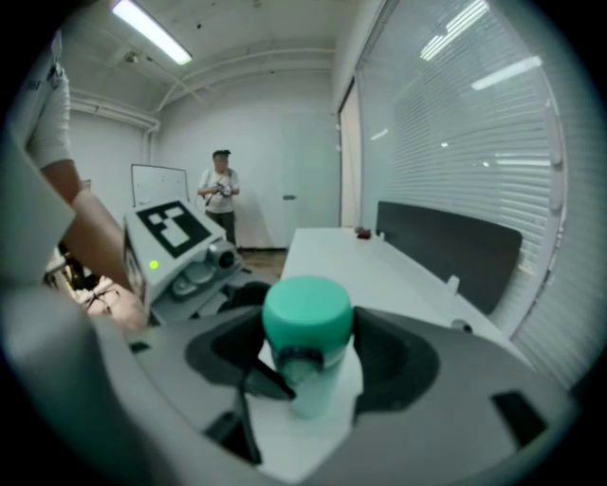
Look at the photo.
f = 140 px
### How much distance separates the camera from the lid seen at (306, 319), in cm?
6.8

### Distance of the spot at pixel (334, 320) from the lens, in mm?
69

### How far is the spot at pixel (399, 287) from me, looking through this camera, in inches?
16.7

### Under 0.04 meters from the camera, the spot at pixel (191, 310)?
no

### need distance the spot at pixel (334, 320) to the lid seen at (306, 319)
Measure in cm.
1.5

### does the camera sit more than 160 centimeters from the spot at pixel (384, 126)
no

